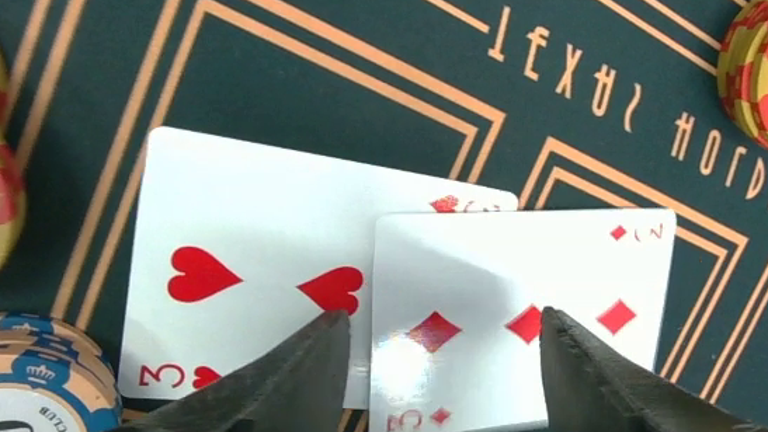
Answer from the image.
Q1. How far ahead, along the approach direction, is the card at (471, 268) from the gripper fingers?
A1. 0.9 inches

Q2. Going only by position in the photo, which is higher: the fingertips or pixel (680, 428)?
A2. the fingertips

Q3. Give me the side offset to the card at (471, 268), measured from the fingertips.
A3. 0.4 inches to the right

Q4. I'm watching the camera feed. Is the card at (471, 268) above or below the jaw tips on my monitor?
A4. above

